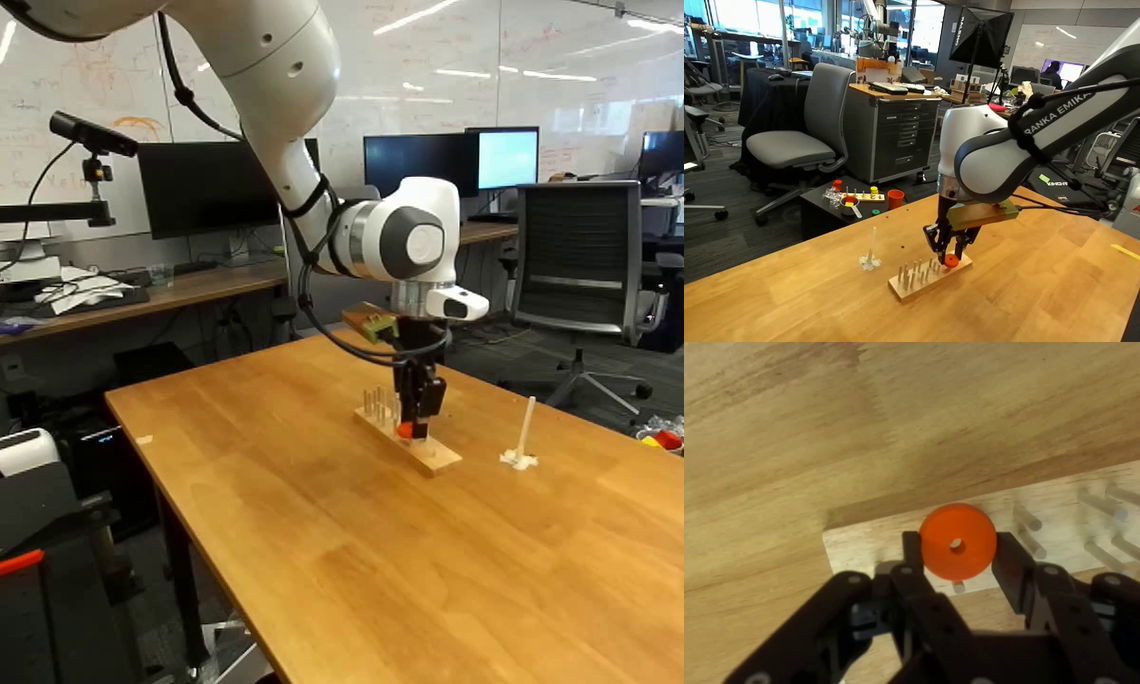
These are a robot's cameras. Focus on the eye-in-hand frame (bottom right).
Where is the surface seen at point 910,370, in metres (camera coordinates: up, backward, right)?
(0.074, -0.182, -0.001)

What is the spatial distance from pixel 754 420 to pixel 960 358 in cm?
11.5

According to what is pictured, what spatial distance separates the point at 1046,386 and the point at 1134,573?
4.72 inches

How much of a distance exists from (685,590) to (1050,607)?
217 millimetres

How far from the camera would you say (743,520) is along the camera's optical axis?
0.664 feet

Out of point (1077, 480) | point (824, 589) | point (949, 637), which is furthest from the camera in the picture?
point (1077, 480)

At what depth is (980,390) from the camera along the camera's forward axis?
18.5 cm

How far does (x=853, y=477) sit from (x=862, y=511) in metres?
0.020

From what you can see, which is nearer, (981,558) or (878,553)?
(981,558)

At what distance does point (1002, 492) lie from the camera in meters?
0.191

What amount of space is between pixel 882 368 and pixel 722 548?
142mm

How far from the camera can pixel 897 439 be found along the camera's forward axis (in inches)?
7.51

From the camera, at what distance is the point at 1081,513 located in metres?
0.196

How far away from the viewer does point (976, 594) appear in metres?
0.213

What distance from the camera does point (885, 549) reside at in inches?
7.71

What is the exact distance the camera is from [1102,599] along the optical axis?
0.391 feet

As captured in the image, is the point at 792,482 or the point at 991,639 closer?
the point at 991,639

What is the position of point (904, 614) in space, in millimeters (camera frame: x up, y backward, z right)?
(-31, -107, -3)

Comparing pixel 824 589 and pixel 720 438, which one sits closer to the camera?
pixel 824 589

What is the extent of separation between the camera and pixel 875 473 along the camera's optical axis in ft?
0.641

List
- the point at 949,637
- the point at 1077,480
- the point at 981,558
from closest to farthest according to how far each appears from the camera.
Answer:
the point at 949,637 → the point at 981,558 → the point at 1077,480

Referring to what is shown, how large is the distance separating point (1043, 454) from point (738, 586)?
7.76 inches

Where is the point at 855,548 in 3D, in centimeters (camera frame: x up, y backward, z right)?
(-2.0, -19.6, -3.3)
